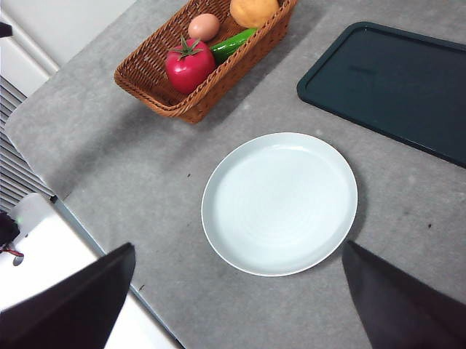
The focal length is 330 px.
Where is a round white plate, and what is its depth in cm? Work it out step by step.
Position in the image: (279, 203)
Endpoints: (201, 204), (357, 204)
Size in pixels = 357 - 201 = 156 px
Real size ≈ 18.5 cm
Distance = focal length * real size / size in pixels = 330 * 18.5 / 156 = 39.1 cm
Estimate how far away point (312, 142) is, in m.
0.41
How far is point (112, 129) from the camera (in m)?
0.58
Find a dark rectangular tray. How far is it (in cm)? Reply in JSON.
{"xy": [393, 87], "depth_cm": 42.6}
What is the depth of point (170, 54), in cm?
49.9
